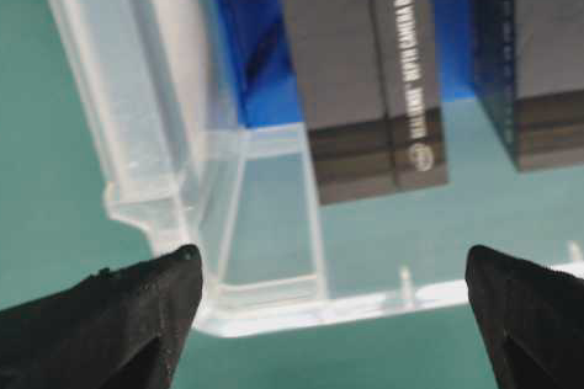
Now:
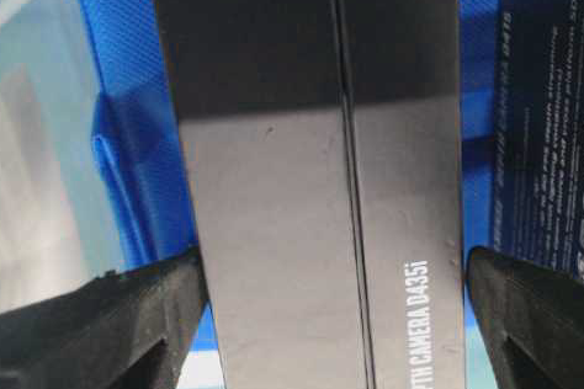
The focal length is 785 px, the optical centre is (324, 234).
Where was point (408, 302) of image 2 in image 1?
[396, 3]
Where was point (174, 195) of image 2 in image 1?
out of view
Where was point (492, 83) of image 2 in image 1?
out of view
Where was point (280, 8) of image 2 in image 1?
out of view
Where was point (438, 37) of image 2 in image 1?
out of view
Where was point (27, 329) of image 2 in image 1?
on the gripper
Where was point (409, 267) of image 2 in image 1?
out of view
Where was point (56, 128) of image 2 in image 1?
out of view
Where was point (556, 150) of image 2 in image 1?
out of view
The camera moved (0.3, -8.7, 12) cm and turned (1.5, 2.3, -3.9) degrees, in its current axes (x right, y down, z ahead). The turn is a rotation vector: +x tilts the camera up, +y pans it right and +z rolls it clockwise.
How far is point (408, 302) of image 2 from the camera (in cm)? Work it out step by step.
Match in image 1: (396, 3)
Lens distortion: small
Without the rotation = (396, 3) rotated by (-1.5, -2.3, 3.9) degrees = (379, 30)
Shift in y = 30 − 302 = -272 px
Pixels from centre = 30 − 234 = -204 px
Depth = (focal length × move down − pixels from centre × move ahead) ÷ shift = (785 × (-8.7) − (-204) × 12) ÷ (-272) = (-6829.5 − (-2448)) ÷ (-272) = -4381.5 ÷ (-272) = 16.1 cm
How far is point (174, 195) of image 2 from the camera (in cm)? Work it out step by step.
Match in image 1: out of view, so can't triangulate
Estimated depth ≈ 23.0 cm
